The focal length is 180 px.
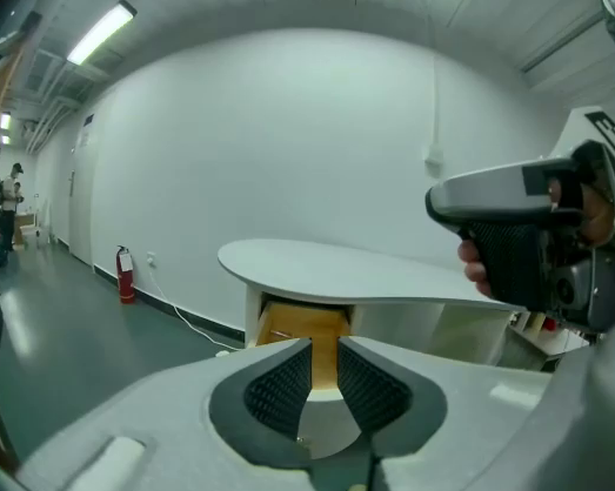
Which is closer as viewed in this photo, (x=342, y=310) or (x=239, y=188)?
(x=342, y=310)

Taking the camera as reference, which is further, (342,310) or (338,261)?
(338,261)

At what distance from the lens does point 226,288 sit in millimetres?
1119

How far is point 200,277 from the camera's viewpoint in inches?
44.99

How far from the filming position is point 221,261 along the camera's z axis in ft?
1.36

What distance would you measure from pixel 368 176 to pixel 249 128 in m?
0.75

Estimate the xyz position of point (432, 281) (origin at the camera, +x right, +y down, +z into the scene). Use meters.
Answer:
(0.424, 0.122, 0.511)

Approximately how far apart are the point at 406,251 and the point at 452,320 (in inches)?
17.26

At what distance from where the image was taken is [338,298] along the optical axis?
0.33 meters

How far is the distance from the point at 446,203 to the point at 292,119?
1.08 metres

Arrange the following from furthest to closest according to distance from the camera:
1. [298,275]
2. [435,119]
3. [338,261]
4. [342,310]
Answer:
[435,119] → [338,261] → [342,310] → [298,275]

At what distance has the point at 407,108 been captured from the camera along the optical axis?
77.8 centimetres

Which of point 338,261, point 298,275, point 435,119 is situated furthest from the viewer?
point 435,119

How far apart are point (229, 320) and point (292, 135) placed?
1.25 m

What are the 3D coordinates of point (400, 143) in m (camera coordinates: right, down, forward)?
(0.495, -0.569, 0.820)

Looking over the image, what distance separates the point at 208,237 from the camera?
1.09m

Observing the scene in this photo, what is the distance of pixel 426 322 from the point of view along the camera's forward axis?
93.0cm

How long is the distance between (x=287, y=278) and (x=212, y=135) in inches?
45.14

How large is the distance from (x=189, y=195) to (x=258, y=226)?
547mm

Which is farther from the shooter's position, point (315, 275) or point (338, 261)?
point (338, 261)

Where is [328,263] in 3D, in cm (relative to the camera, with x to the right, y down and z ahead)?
(6.6, 5.7, 54.8)

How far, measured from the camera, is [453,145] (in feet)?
2.50

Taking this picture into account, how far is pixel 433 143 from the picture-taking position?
2.570ft
